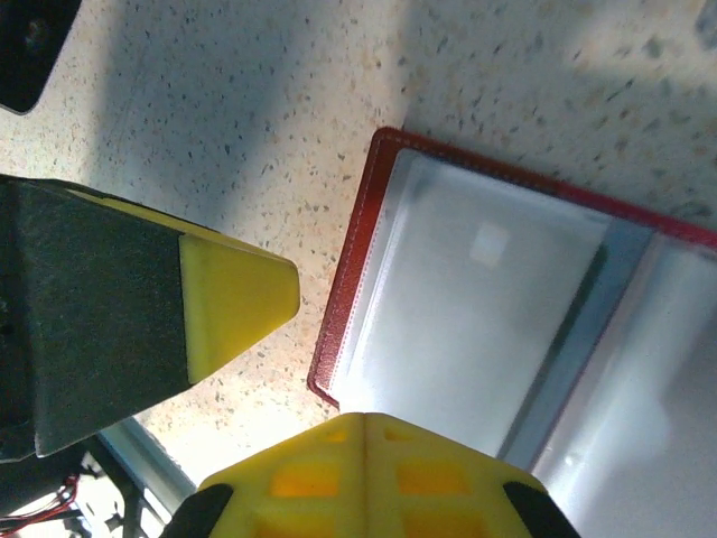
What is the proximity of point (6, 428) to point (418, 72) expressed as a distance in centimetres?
14.2

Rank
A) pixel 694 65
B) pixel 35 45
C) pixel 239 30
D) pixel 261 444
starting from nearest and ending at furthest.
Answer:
pixel 694 65
pixel 35 45
pixel 239 30
pixel 261 444

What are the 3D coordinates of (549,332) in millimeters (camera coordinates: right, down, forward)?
(50, 15, 115)

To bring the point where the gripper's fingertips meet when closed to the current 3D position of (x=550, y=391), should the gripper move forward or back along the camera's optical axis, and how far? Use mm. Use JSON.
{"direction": "forward", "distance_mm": 24}

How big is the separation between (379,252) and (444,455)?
0.290ft

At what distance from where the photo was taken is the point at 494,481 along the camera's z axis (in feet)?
0.20

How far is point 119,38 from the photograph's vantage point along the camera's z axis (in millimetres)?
228

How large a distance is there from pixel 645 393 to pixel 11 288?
14.7 cm

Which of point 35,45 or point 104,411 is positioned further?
point 35,45

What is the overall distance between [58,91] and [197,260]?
0.26 m

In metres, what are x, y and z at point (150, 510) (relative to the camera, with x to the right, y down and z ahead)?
(-0.144, 0.163, 0.298)

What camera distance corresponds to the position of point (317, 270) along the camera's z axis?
0.565 ft

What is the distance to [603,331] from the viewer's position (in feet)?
0.35

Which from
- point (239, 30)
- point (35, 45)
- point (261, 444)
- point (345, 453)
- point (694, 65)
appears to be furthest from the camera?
point (261, 444)

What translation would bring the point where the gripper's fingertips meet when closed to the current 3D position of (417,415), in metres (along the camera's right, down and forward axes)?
(0.017, 0.012, 0.051)

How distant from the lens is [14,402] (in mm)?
98

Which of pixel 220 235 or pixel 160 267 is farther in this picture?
pixel 220 235

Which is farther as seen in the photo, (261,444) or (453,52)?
(261,444)

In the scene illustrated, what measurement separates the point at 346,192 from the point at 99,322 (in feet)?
0.30

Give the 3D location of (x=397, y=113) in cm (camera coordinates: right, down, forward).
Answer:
(1.2, -5.2, 14.1)

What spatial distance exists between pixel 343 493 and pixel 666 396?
0.285ft

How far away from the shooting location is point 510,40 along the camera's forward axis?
118 millimetres

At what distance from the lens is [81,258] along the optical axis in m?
0.09

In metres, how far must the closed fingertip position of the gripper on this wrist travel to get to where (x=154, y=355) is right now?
0.05

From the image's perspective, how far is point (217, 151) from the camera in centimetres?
19.6

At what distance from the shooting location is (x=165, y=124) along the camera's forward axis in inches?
8.52

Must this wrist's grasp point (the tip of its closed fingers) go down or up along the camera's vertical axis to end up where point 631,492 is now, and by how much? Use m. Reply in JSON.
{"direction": "down", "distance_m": 0.022}
